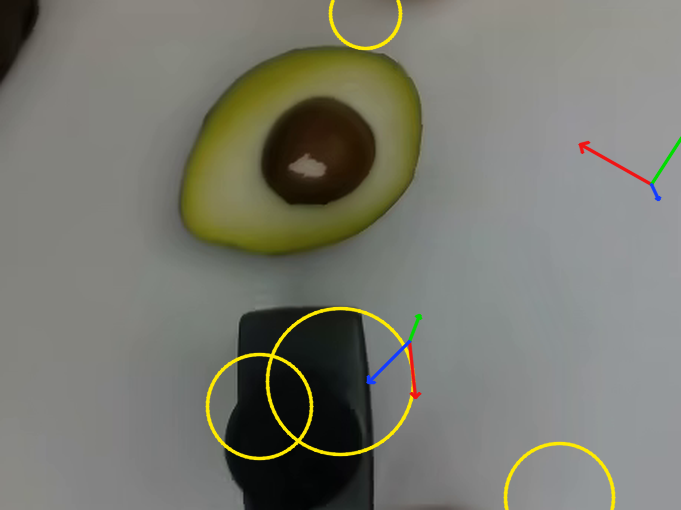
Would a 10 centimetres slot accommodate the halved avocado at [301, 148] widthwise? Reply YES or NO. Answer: YES
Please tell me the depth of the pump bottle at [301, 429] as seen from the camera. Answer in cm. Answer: About 20.0 centimetres
